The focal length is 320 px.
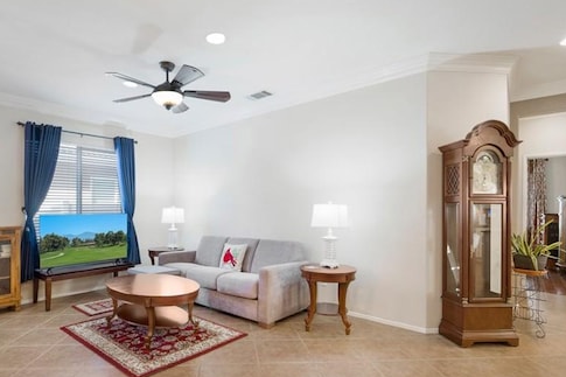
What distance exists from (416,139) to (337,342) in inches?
89.9

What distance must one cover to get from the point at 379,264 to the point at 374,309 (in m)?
0.55

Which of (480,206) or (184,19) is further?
(480,206)

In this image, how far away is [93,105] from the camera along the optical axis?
4.70m

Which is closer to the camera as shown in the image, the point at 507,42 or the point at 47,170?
the point at 507,42

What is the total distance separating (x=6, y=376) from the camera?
223 centimetres

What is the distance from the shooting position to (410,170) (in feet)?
12.0

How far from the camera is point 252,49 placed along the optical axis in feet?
10.7

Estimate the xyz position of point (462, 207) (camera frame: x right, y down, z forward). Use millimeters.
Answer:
(1717, 195, 3283)

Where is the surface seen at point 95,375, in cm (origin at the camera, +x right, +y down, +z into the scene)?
(-150, 149, 232)

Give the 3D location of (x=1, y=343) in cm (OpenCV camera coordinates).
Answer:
(-278, 153, 281)

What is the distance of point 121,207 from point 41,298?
181 centimetres

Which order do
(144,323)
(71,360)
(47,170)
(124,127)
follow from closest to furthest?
(71,360), (144,323), (47,170), (124,127)

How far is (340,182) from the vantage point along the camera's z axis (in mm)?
4161

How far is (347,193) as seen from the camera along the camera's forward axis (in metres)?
4.09

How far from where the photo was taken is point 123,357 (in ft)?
8.51

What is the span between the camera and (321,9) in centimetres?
269

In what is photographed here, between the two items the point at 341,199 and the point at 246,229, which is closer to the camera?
the point at 341,199

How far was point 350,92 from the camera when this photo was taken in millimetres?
4142

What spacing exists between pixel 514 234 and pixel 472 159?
6.54 ft

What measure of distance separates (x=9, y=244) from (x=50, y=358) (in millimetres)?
2118

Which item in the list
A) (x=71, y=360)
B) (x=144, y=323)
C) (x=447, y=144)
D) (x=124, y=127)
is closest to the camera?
(x=71, y=360)

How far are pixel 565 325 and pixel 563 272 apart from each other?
12.6ft
